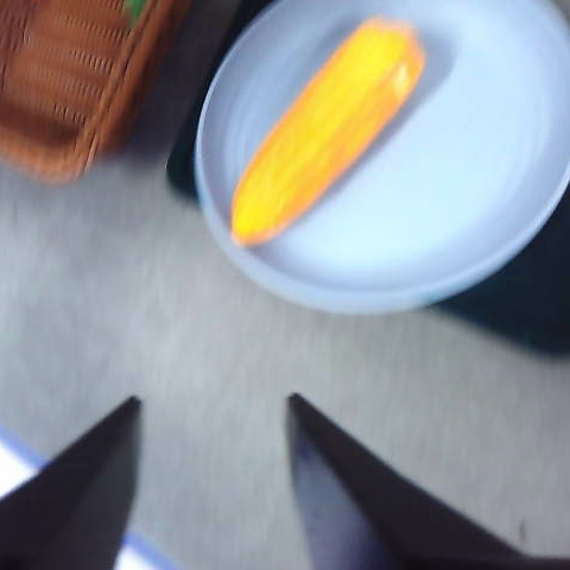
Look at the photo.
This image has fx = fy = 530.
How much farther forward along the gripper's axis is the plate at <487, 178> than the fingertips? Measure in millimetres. Approx. 176 millimetres.
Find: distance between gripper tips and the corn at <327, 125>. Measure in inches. 7.7 inches from the fingertips.
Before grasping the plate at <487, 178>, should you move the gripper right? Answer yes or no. Yes
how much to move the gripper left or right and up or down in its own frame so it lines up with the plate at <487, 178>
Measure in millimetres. Move the gripper 143 millimetres to the right and 22 millimetres up.
